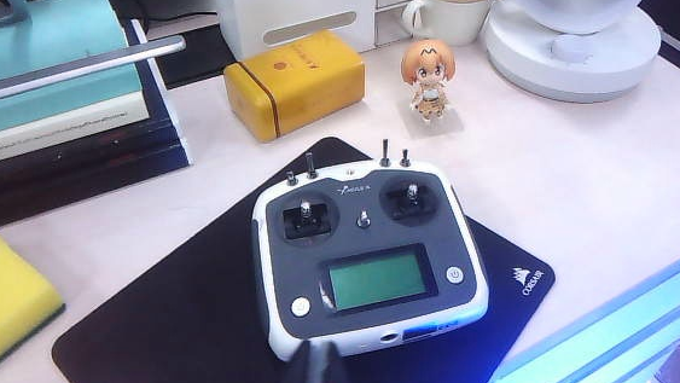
Straight-line distance, gripper fingertips to the sponge seen at (16,297) in centimetres? Digits only.
=> 42.6
Determine the axial distance between the fingertips and the controller seen at (367,261). In centimetres, please. Digits only.
=> 25.6
